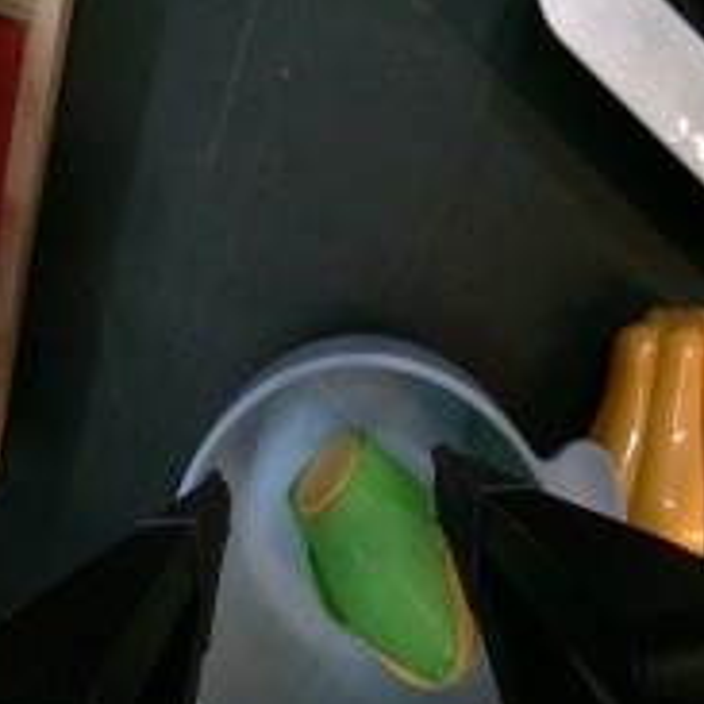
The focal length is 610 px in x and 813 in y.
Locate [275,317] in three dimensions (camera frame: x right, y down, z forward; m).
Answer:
(-0.030, -0.010, 0.231)

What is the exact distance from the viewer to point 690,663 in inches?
2.85

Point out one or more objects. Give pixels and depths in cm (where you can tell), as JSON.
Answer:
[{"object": "yellow squash", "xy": [682, 440], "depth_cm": 20.1}, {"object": "green vegetable", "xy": [394, 563]}, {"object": "pale bowl", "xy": [275, 686]}]

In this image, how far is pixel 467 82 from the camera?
0.211 metres

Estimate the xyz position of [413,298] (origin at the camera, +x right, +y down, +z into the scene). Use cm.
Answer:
(2.3, -1.5, 22.7)

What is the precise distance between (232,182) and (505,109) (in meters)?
0.098

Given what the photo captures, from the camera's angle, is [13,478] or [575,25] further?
[13,478]

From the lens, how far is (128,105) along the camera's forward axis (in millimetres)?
220

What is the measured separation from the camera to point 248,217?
0.225 m

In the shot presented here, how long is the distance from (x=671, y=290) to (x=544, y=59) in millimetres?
78

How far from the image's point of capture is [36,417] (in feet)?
0.812

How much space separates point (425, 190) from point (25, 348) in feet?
0.551

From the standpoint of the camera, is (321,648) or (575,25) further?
(321,648)

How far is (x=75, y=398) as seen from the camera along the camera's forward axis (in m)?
0.245

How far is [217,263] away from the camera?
229mm

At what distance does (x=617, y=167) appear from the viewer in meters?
0.216

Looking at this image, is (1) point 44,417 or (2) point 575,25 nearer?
(2) point 575,25

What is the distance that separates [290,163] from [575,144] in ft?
0.326
